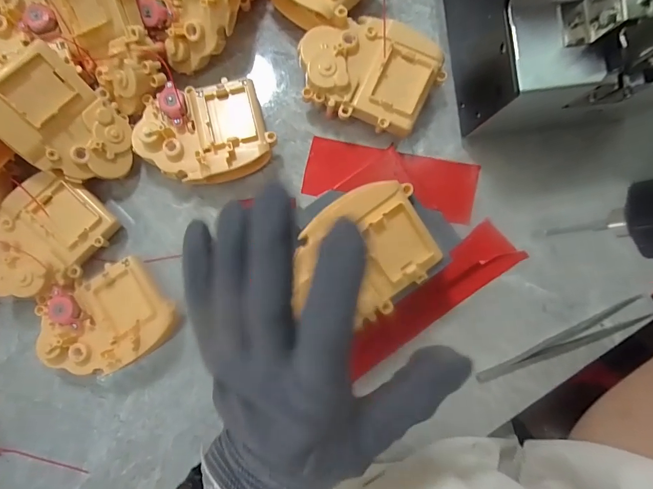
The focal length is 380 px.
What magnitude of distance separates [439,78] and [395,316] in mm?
179

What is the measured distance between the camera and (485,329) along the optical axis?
307 millimetres

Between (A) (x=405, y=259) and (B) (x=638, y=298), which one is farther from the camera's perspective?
(B) (x=638, y=298)

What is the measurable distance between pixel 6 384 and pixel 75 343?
99 mm

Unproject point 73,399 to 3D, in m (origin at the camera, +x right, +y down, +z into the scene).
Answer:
(-0.202, 0.124, 0.284)

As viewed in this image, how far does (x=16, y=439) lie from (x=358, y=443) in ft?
0.97

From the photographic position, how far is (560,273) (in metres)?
0.31

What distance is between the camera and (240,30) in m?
0.31

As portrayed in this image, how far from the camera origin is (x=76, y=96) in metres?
0.26

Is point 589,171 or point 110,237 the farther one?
point 589,171

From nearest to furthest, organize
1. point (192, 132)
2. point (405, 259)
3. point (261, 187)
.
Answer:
point (405, 259) < point (192, 132) < point (261, 187)

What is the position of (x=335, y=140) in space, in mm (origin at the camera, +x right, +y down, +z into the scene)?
(6, -83, 307)

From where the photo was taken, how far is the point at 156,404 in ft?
0.95

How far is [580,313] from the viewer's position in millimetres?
312

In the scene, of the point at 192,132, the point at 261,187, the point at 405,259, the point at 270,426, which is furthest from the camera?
the point at 261,187

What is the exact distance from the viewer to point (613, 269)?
31.6 cm

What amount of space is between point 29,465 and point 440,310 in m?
0.35

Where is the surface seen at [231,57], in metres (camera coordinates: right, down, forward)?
(-0.079, -0.155, 0.308)

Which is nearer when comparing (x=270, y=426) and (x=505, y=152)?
(x=270, y=426)

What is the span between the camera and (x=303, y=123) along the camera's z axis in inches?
12.12

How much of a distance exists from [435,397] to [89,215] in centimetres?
26.3

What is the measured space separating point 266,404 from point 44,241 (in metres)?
0.22

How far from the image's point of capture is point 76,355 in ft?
0.84
